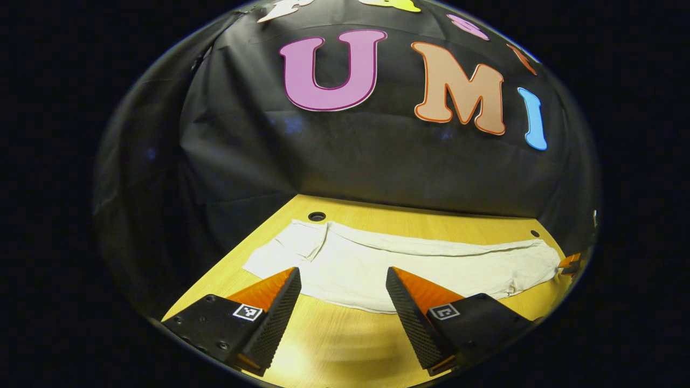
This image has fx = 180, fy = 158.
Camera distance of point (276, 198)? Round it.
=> 61 centimeters
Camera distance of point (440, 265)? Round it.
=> 30 centimeters
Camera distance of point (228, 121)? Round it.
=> 43 centimeters
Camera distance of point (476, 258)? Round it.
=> 30 centimeters
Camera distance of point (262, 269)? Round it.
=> 30 centimeters
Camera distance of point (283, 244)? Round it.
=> 38 centimeters
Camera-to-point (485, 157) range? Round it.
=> 35 centimeters
